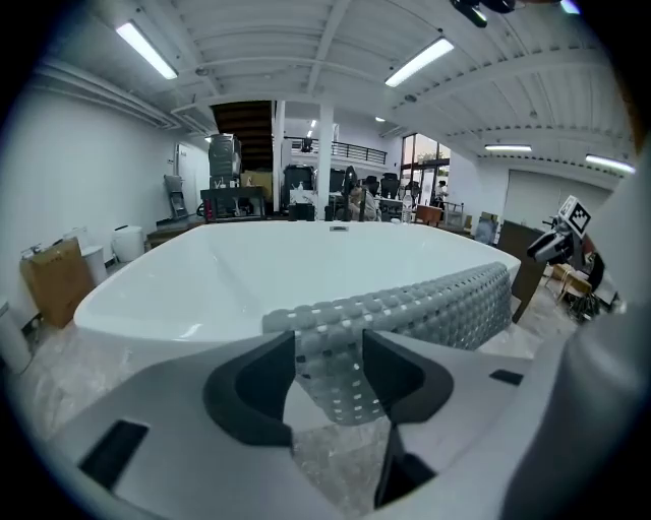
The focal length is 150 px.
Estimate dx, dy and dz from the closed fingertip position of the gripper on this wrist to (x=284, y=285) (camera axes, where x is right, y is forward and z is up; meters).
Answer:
(-0.237, 0.660, -0.097)

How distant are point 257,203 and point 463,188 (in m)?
6.348

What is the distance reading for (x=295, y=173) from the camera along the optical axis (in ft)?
8.867

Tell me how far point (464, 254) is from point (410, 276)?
38.5 cm

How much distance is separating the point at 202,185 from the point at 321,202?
4.118 meters

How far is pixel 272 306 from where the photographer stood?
30.05 inches

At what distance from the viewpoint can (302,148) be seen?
6.715m

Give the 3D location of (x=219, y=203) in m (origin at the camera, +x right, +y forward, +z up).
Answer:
(-2.037, 2.424, 0.997)

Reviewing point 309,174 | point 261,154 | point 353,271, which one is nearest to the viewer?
point 353,271

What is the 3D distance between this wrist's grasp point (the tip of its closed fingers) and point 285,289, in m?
0.715

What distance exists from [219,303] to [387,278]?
0.930 meters

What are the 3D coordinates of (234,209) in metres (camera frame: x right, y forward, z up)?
(-1.673, 2.420, 0.843)

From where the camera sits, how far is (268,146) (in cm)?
320.6

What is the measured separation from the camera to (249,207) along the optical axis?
9.159 ft

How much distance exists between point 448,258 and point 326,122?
295.6 cm

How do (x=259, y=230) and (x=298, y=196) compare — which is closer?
(x=259, y=230)

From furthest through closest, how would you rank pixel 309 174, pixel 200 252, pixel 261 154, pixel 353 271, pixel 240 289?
pixel 261 154
pixel 309 174
pixel 353 271
pixel 240 289
pixel 200 252

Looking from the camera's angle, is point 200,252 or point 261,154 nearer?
point 200,252

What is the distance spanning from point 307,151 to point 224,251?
8.154 m

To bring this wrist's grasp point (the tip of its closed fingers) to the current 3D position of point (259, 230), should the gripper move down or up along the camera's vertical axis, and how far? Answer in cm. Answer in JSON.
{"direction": "up", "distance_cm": 18.5}

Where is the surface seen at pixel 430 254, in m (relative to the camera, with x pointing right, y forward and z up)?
(0.673, 0.904, 0.017)

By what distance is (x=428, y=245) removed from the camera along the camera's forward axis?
92.5cm

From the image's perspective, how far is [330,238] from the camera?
0.809 m

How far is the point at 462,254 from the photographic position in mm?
729

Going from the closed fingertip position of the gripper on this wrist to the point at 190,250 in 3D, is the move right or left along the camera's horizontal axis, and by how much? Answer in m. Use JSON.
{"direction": "left", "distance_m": 0.567}

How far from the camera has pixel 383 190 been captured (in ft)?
11.808

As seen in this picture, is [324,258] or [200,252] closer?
[200,252]
